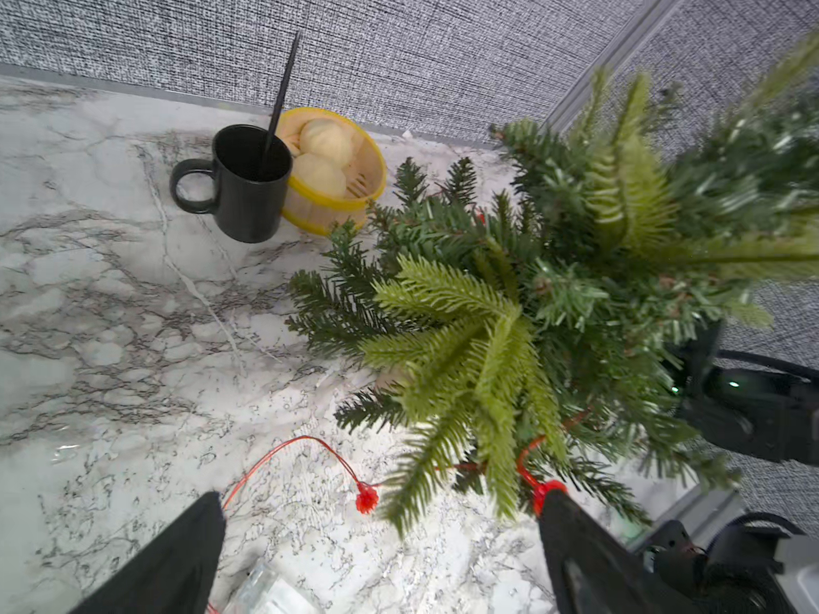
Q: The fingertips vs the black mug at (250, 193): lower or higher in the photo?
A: lower
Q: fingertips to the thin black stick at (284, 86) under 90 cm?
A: yes
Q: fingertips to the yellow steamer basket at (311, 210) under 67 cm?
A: yes
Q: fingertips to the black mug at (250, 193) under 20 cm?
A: no
